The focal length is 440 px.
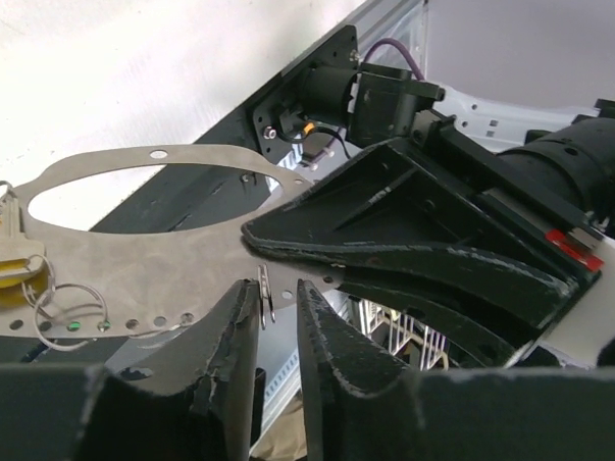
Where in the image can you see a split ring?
(264, 293)

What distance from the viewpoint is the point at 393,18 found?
2.046 feet

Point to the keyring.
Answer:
(24, 257)

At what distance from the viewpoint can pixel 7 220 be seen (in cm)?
17.3

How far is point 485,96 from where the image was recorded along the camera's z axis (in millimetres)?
733

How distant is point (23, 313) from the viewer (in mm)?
161

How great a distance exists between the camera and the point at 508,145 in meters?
0.454

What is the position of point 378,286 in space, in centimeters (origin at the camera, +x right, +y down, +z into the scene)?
(3.0, 2.4, 19.3)

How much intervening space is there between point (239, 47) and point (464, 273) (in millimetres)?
318

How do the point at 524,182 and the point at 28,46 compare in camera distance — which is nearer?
the point at 524,182

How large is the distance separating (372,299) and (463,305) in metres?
0.038

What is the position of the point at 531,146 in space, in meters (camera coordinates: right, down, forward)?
(0.115, -0.043, 0.234)

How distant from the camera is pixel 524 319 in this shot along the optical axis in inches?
6.99

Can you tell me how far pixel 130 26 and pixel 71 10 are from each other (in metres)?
0.043

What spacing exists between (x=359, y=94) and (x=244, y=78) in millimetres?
114

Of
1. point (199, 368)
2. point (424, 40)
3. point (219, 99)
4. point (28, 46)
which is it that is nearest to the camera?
point (199, 368)

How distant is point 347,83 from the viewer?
462 mm

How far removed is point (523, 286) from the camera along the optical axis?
0.170m

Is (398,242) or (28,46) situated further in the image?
(28,46)
